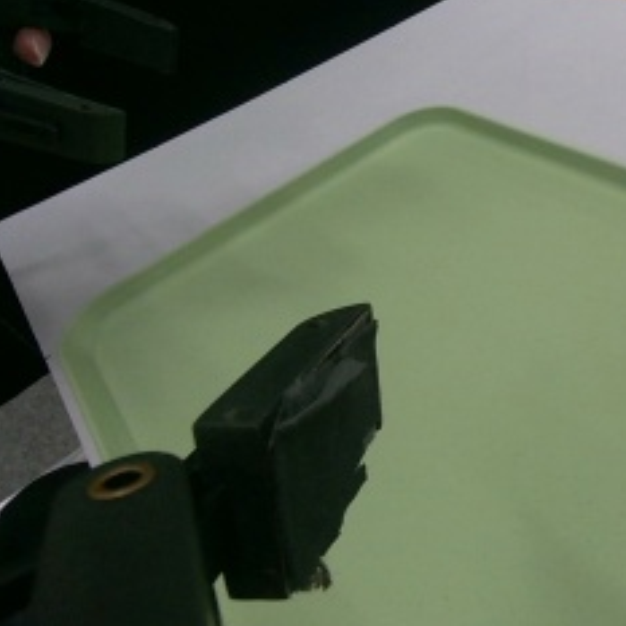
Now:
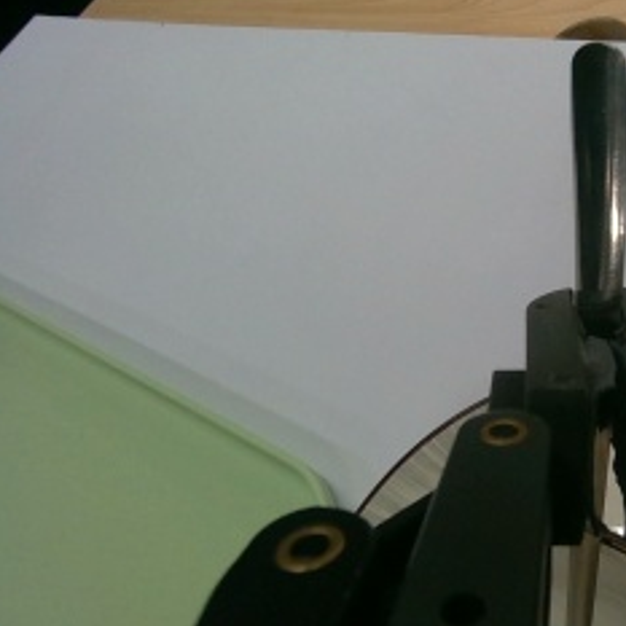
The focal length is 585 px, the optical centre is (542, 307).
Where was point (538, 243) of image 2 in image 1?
out of view
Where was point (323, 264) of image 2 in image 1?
out of view
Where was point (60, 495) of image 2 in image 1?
[614, 283]
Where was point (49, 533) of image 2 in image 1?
[609, 308]
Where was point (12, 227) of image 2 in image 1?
[493, 97]
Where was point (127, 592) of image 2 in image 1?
out of view
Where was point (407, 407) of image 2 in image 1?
out of view
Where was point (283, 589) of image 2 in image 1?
on the gripper
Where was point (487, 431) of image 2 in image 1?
on the gripper
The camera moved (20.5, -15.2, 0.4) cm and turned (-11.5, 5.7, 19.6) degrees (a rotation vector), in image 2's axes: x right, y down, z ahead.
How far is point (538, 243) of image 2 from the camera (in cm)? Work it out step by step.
Match in image 1: out of view, so can't triangulate
Depth ≈ 23.8 cm
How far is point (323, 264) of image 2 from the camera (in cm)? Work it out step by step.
Match in image 1: out of view, so can't triangulate
Depth ≈ 27.1 cm
